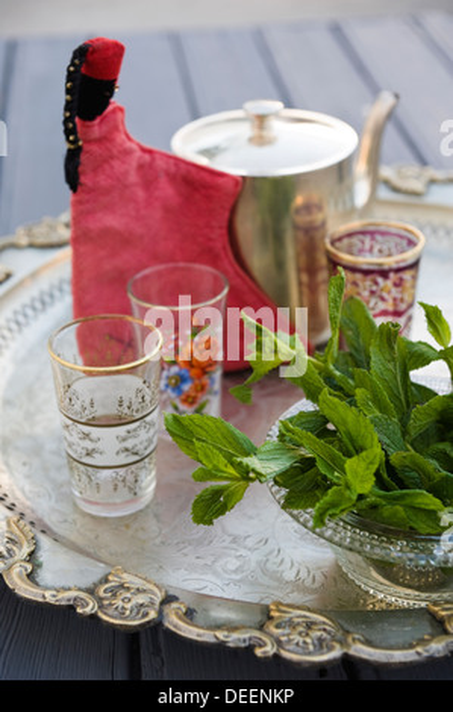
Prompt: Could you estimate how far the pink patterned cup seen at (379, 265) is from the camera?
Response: About 83.0 centimetres.

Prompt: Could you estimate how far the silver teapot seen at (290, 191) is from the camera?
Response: About 83.8 centimetres.

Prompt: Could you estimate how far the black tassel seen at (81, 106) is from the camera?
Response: About 81.1 centimetres.

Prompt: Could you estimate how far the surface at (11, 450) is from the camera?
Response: About 81.6 centimetres.

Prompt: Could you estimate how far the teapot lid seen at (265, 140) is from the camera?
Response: About 85.7 centimetres.

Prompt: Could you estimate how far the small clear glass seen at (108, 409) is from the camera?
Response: About 75.2 centimetres.

